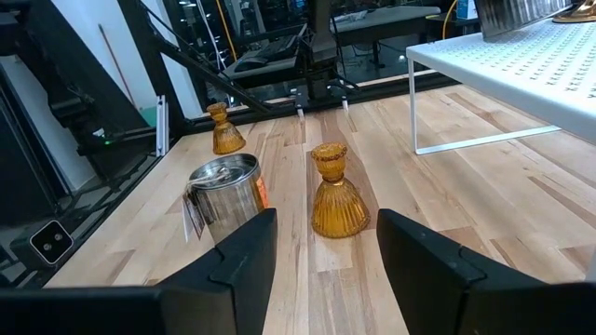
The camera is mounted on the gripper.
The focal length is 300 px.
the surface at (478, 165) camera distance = 15.9 in
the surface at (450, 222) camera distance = 12.6 in
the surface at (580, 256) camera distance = 10.1 in
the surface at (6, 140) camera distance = 78.8 in
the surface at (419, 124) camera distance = 21.9 in
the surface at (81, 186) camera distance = 98.8 in
